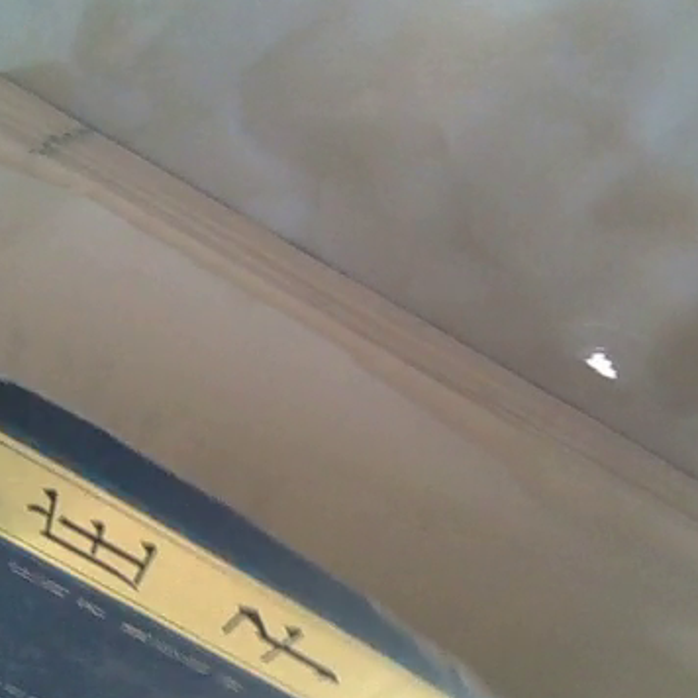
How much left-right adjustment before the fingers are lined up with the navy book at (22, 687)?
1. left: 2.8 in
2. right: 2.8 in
1.
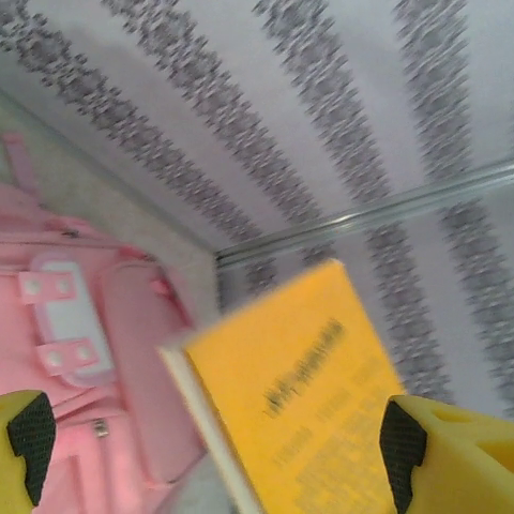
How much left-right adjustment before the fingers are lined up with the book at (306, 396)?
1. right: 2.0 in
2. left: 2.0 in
1.
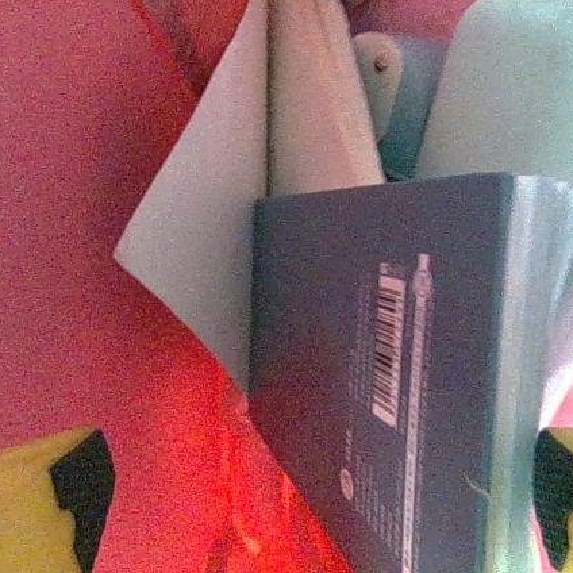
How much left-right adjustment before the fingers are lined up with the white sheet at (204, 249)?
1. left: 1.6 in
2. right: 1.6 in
1.
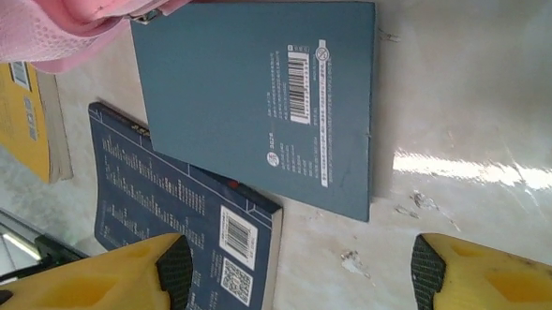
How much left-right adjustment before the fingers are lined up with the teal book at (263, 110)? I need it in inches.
left: 0.7 in
